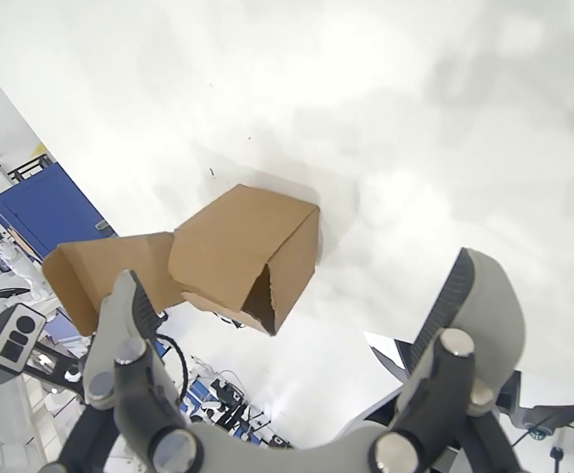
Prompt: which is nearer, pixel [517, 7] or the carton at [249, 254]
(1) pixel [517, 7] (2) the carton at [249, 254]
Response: 1

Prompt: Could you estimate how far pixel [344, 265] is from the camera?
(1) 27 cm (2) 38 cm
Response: 1

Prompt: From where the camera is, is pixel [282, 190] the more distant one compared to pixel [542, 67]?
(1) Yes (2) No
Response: 1

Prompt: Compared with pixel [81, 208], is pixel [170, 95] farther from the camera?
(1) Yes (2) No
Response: 2

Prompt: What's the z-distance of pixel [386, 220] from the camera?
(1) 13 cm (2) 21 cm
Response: 2

